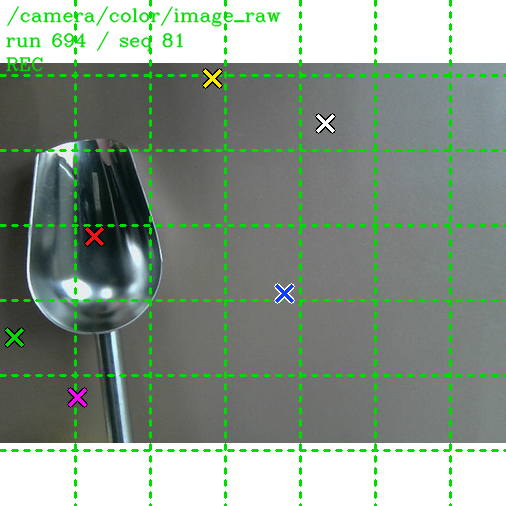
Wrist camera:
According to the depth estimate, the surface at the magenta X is 0.323 meters from the camera.
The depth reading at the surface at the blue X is 0.322 meters.
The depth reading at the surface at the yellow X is 0.288 meters.
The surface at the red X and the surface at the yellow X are 0.154 meters apart.
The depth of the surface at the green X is 0.310 meters.
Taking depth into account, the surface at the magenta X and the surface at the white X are 0.319 meters apart.
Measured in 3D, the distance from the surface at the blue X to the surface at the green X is 0.234 meters.
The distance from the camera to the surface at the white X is 0.300 meters.
